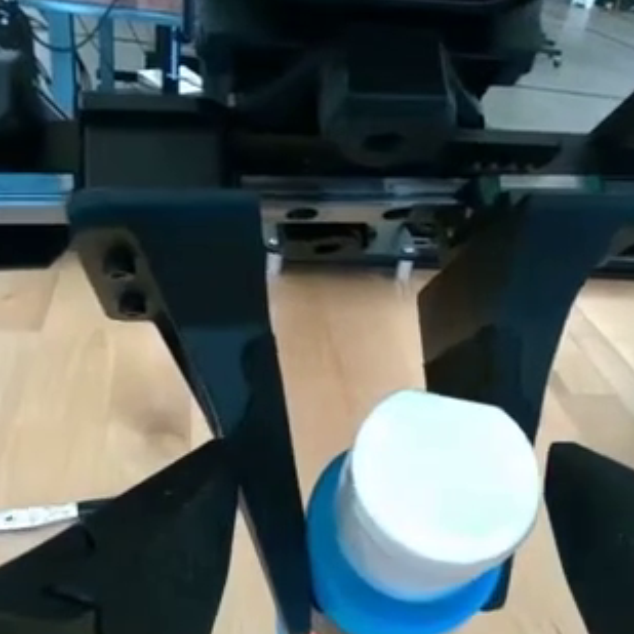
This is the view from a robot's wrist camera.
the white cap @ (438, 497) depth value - 9.0 cm
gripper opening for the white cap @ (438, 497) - 2.7 cm
